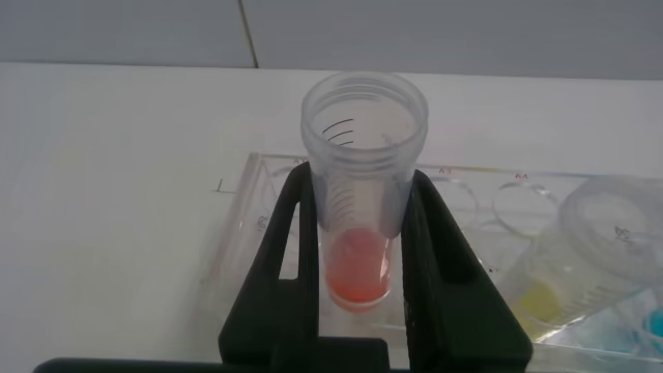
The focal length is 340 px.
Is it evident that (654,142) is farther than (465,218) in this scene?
Yes

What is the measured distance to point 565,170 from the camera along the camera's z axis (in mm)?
250

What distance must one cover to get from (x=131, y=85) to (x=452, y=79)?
12.68 inches

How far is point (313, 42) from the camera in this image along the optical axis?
12.41 inches

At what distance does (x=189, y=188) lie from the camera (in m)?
0.26

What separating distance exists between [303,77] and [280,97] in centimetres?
3.6

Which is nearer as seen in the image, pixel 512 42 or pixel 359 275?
pixel 359 275

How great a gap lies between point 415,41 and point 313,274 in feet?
0.91

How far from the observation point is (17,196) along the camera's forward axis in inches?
10.51

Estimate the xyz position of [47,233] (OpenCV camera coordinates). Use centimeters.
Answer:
(-20.7, 3.2, 24.4)

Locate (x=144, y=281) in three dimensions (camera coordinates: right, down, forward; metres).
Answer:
(-0.120, 0.059, 0.218)

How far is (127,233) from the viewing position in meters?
0.24

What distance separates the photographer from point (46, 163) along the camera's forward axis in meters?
0.29

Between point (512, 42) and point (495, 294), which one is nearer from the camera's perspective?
point (495, 294)

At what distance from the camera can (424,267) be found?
0.270 feet

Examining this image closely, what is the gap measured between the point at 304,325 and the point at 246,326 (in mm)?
12

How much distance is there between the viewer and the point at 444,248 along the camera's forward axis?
0.09m

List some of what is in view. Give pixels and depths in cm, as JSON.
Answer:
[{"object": "rack", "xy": [487, 207], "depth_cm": 23.4}]
